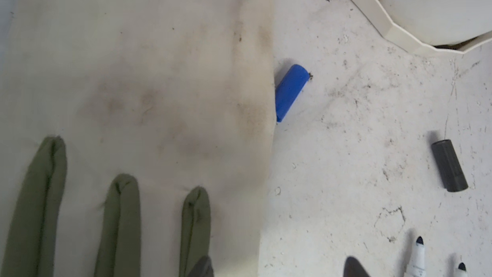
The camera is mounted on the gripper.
In which vertical direction within the image would the gripper move toward the loose blue cap at [290, 92]? Up
Say right or left: where is the soiled cream glove relative to the gripper jaws in the photo? Left
As seen in the picture, which way should the gripper move horizontally to close the gap between itself and the loose black cap at [449, 165]? Right
To reach the loose blue cap at [290, 92], which way would the soiled cream glove need to slide across the image, right or left? Right
Image question: is the soiled cream glove up or down from the loose black cap at [449, 165]? Up
Would the fingertips end up beyond the loose black cap at [449, 165] if the gripper moved forward exactly 4 centimetres? Nope
